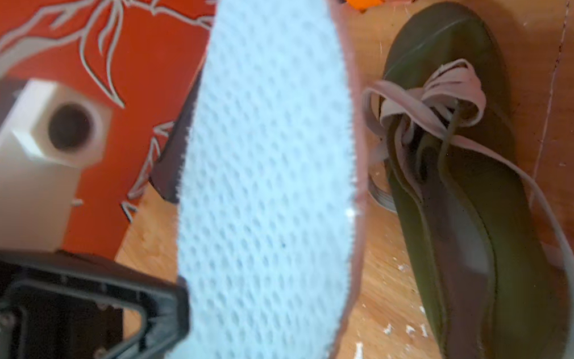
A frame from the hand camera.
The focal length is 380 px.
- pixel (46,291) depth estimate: 15.8 cm
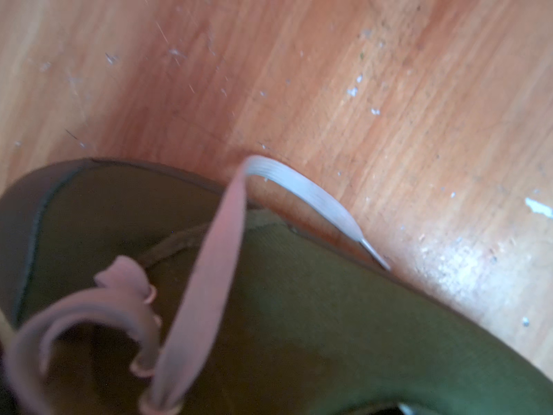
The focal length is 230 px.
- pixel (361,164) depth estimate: 11.2 cm
